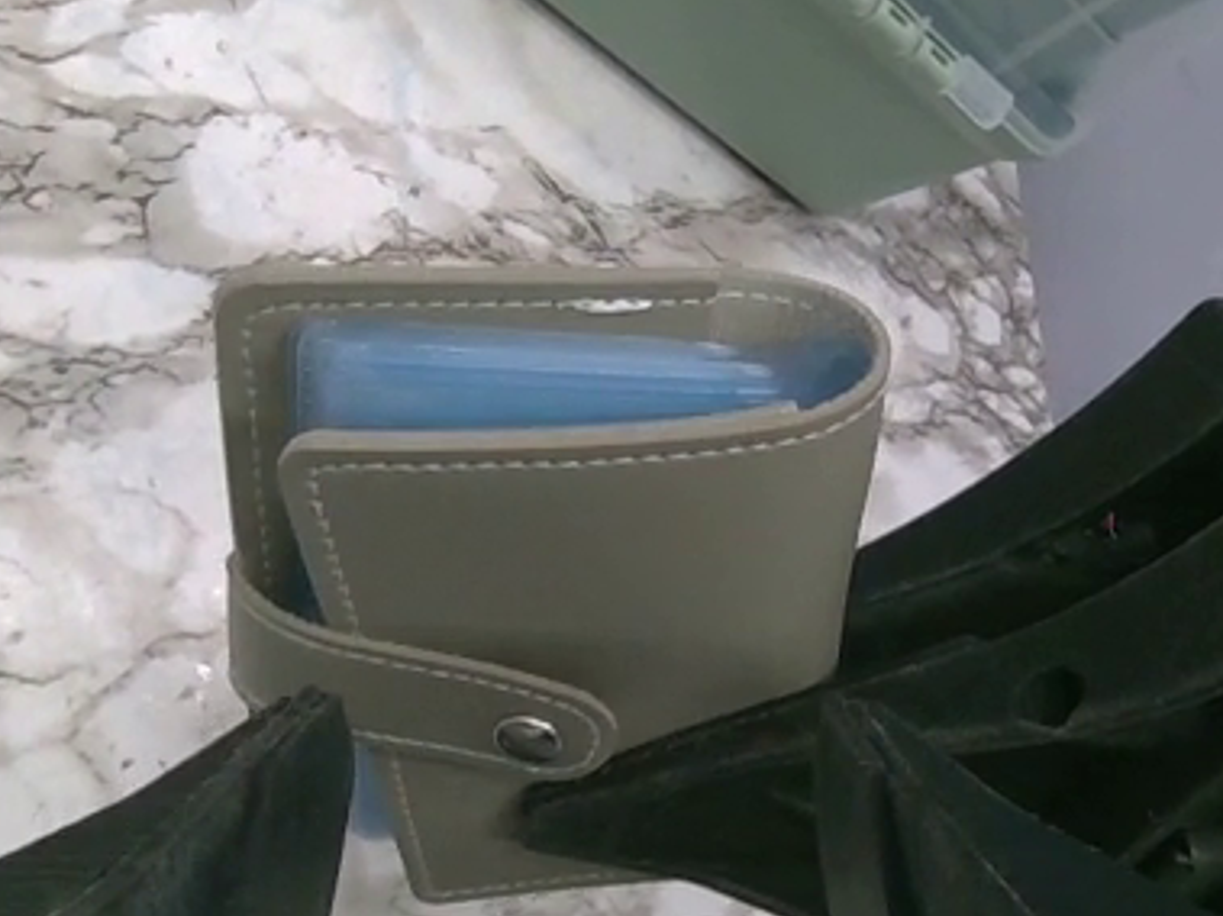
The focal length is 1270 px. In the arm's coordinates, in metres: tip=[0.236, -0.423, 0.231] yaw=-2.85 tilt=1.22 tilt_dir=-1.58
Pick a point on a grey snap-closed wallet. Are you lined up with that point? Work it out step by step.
Grey snap-closed wallet: at (543, 601)
Where the gripper would land if lowered vertically: (437, 751)
Error right in the image ≈ 0.001 m
Error up in the image ≈ 0.016 m
Image right, in the arm's axes = (cos(yaw), sin(yaw)) = (cos(-2.85), sin(-2.85)) = (-0.958, -0.287)
Image up, in the arm's axes = (-sin(yaw), cos(yaw)) = (0.287, -0.958)
Move = error right × image right + error up × image up = 0.001 × (-0.958, -0.287) + 0.016 × (0.287, -0.958) = (0.004, -0.016) m
New position = tip + move = (0.236, -0.423) + (0.004, -0.016) = (0.240, -0.439) m
Distance to move = √(0.004² + (-0.016)²) = 0.016 m
Lined up (within 0.02 m)? 0.016 < 0.02, so yes
